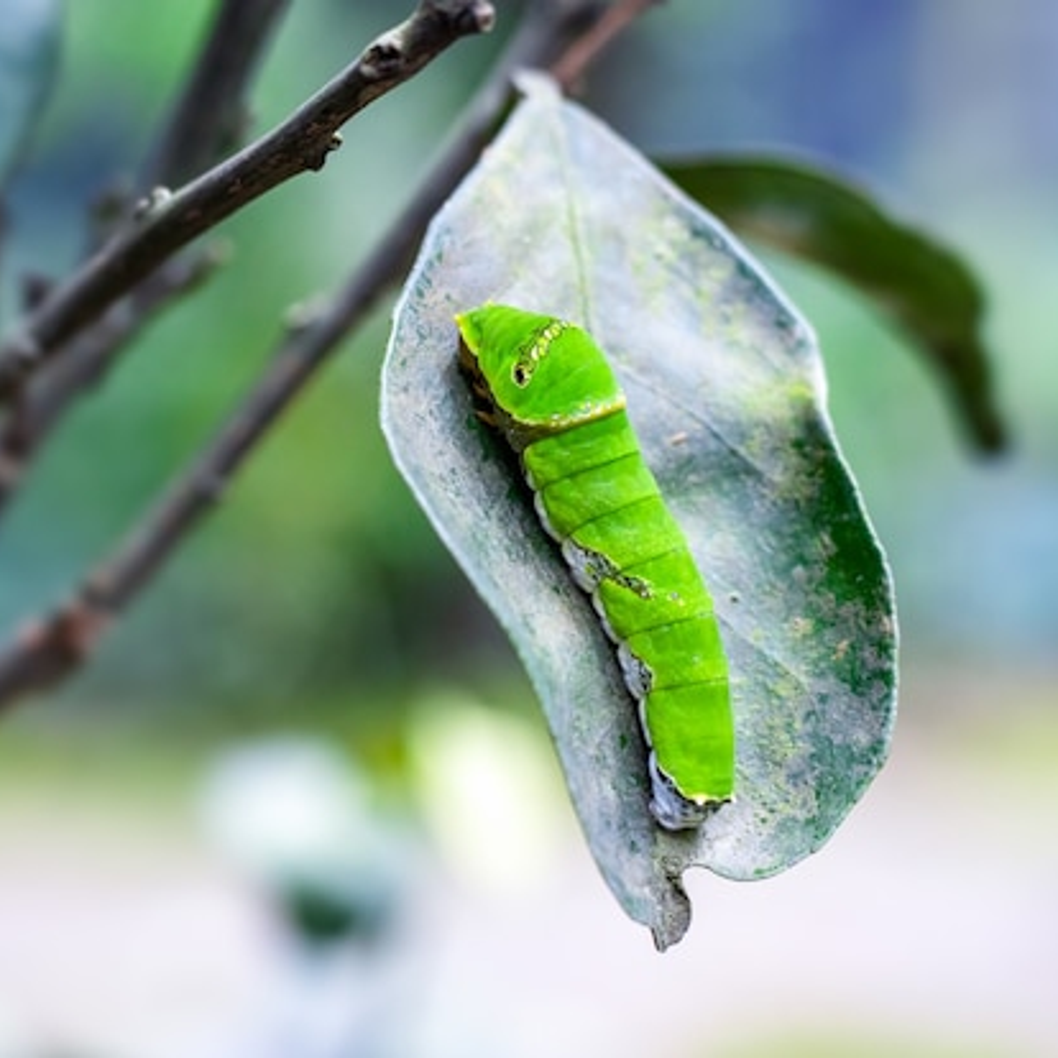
The z-distance from the camera to the leaf at pixel (x=706, y=471) is 8.4 in.
The real-world width of the leaf at pixel (x=706, y=471) is close to 1.1 in.
